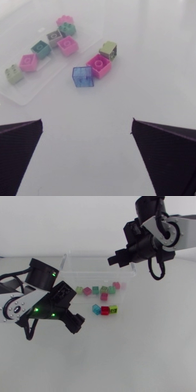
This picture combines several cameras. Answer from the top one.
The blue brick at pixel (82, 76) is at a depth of 0.226 meters.
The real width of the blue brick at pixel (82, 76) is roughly 0.033 meters.
